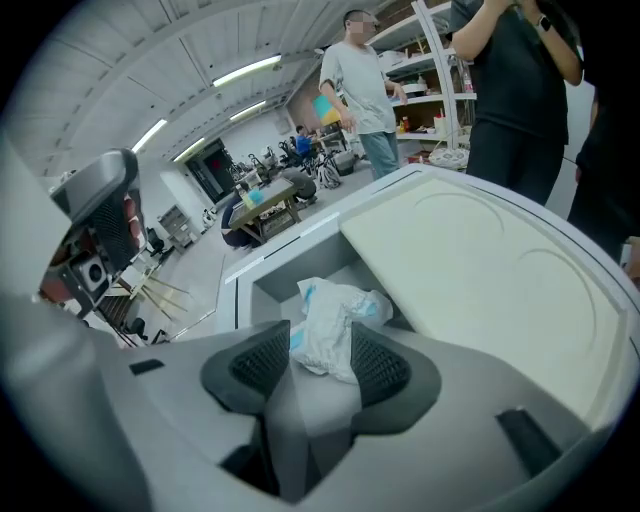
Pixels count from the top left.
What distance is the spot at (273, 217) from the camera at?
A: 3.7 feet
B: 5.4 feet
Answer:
B
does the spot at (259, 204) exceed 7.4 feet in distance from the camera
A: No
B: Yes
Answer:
A
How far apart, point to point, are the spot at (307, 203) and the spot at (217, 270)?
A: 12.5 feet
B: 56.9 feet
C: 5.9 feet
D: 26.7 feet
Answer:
C
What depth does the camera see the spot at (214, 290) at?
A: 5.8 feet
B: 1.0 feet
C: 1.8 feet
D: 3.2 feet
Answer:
A
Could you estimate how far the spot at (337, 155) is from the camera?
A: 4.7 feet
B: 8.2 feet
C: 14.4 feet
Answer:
B
